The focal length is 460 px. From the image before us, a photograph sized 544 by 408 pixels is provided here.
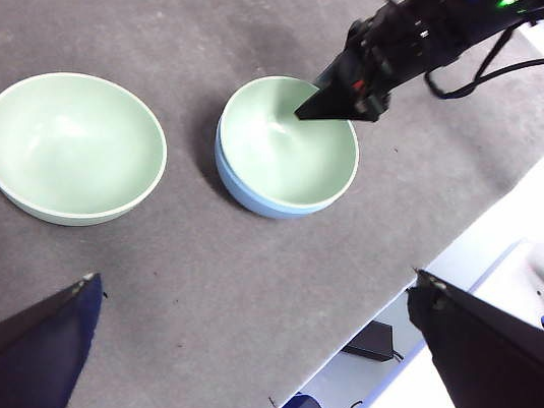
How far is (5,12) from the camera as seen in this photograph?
453mm

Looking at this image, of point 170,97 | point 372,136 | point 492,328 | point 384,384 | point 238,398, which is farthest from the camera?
point 372,136

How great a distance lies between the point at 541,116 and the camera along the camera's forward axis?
0.782 metres

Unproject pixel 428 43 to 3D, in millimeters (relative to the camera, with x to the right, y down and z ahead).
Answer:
(122, -126, 365)

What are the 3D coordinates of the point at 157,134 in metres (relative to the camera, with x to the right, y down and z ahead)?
(-0.100, -0.060, 0.398)

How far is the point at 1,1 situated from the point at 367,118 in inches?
15.12

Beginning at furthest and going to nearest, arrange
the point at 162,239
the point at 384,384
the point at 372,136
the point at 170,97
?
1. the point at 372,136
2. the point at 170,97
3. the point at 384,384
4. the point at 162,239

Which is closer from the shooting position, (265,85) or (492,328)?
(492,328)

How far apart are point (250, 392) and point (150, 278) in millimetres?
124

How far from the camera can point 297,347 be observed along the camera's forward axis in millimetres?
412

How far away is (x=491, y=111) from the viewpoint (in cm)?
72.8

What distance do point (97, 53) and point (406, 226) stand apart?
1.272 feet

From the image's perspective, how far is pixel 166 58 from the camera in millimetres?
510

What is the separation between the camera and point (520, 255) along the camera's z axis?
1.981ft

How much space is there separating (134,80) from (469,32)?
31.9cm

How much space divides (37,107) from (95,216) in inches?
4.60

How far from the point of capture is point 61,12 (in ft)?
1.577

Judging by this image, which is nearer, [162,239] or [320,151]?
[162,239]

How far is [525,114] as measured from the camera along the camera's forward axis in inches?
30.03

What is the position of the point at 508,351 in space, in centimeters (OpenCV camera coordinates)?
(4.6, 2.9, 9.3)

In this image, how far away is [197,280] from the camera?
15.89 inches

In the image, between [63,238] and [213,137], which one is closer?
[63,238]

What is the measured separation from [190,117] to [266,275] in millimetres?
186
